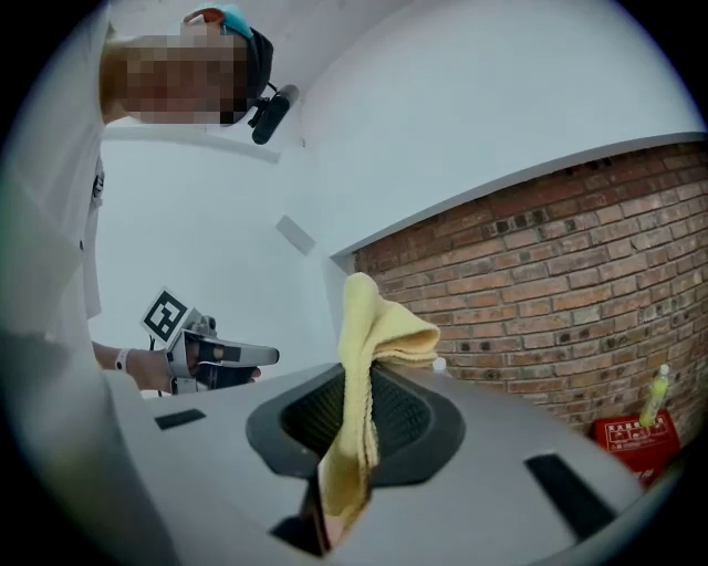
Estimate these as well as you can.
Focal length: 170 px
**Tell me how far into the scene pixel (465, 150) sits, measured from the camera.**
approximately 0.399 metres

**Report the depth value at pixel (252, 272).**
approximately 0.727 metres

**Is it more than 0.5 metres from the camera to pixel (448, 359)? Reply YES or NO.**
YES

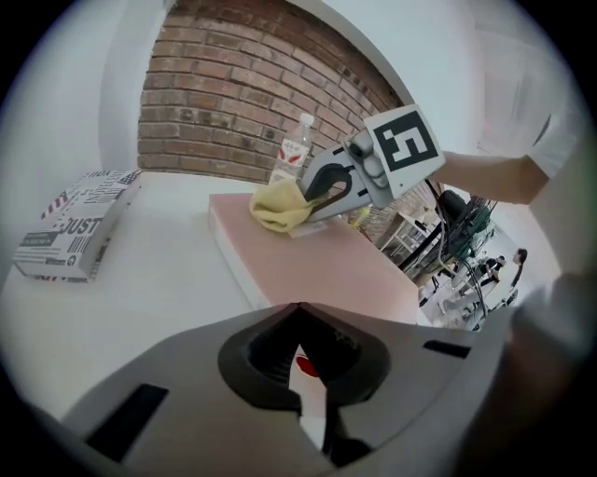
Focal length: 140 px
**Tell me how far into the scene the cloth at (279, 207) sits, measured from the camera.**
approximately 0.183 metres

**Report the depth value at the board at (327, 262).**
approximately 0.171 metres

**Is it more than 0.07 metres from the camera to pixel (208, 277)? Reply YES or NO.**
YES

